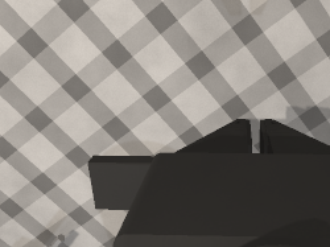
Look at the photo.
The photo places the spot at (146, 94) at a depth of 22.0cm.
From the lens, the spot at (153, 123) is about 22.9cm away.
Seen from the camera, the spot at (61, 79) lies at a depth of 22.8cm.
